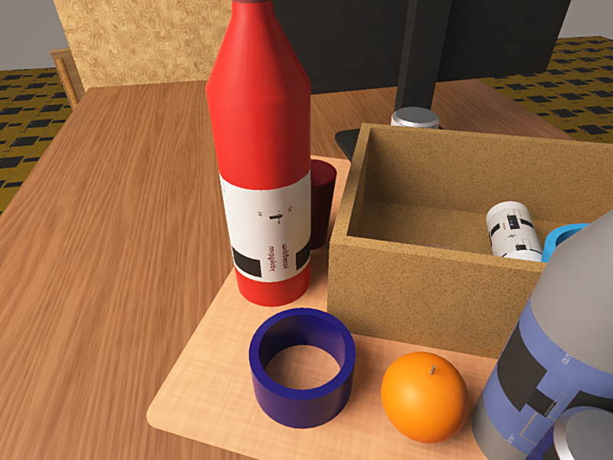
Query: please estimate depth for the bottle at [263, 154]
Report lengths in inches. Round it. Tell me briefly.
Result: Maybe 13 inches.
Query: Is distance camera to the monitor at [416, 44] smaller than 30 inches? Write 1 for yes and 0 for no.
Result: 1
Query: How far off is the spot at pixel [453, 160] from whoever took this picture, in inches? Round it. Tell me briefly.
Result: 21 inches, roughly.
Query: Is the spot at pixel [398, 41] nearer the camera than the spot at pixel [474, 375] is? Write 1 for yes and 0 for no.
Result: 0
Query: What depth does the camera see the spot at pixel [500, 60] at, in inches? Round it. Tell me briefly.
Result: Around 27 inches.
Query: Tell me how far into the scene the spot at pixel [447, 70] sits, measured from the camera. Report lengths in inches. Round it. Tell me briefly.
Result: Roughly 26 inches from the viewpoint.
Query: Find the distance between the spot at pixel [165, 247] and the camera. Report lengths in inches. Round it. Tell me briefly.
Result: Roughly 21 inches.
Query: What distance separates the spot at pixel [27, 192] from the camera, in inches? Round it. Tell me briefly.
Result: It's roughly 25 inches from the lens.
